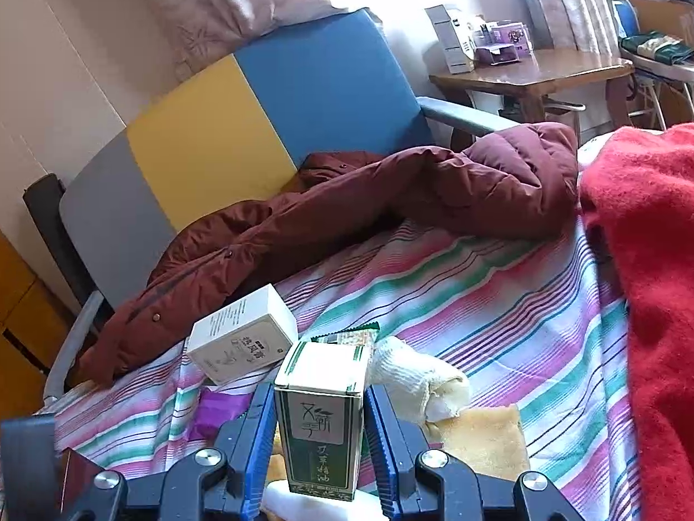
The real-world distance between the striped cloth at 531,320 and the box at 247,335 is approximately 9.3 inches.
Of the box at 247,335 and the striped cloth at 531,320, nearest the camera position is the striped cloth.
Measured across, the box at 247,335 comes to 2.6 inches.
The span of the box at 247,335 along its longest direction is 4.1 inches.
